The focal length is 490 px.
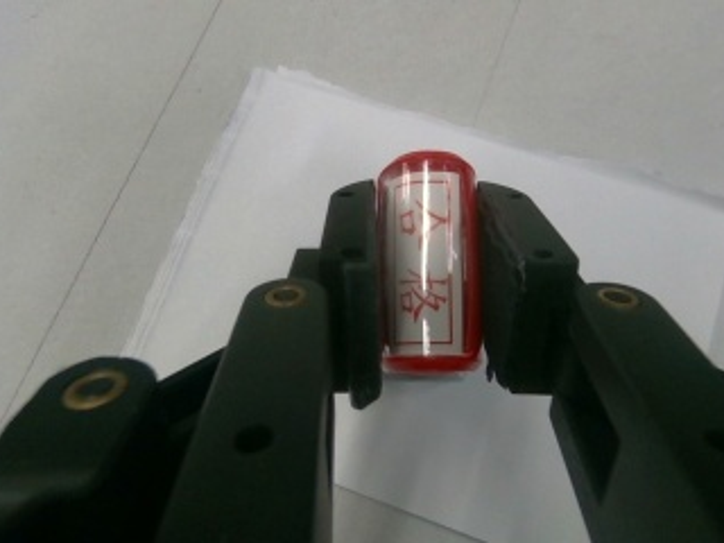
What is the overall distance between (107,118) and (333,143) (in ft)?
0.23

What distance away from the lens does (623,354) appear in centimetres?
6.4

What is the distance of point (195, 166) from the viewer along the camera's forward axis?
0.15 m

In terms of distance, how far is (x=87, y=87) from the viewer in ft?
0.52

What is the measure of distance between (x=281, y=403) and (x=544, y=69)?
141mm

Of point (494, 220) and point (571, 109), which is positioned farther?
point (571, 109)

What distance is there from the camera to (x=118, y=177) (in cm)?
15.1

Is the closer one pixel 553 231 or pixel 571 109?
pixel 553 231

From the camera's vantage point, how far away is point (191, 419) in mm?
74

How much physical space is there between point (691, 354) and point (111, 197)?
150 mm

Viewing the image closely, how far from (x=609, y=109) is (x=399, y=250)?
96 millimetres

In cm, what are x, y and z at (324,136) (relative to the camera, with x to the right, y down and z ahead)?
(-1.1, -4.1, 14.9)

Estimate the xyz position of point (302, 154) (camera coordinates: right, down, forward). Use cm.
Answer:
(-1.8, -3.5, 14.8)

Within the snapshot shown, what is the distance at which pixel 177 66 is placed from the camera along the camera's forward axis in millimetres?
158

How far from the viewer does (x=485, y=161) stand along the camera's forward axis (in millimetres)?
145

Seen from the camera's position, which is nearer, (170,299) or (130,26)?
(170,299)

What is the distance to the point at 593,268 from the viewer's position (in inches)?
5.42

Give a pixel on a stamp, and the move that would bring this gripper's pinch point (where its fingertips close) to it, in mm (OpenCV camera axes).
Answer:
(428, 270), offset (3, 4, -7)
